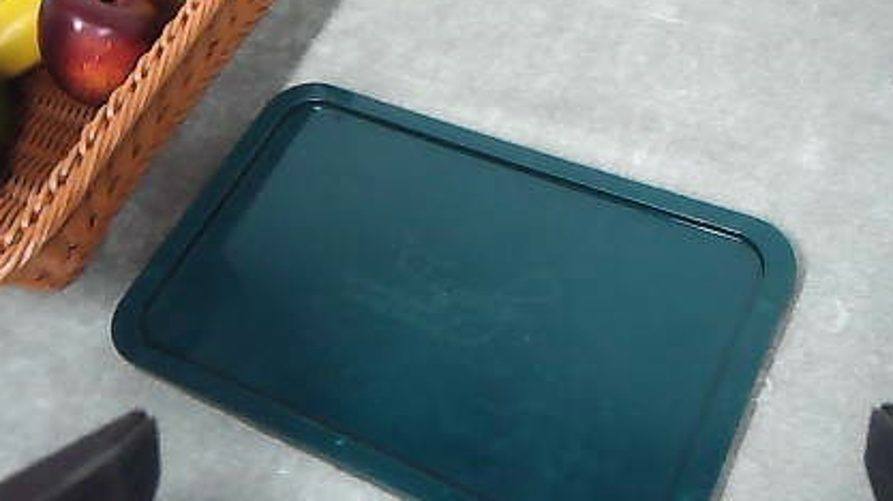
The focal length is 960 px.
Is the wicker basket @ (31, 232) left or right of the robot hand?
left
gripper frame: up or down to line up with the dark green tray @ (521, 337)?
down
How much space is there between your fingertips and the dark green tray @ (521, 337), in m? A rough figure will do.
0.28
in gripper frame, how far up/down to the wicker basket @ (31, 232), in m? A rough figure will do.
down 0.08
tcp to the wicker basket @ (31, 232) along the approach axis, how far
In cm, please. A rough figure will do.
26
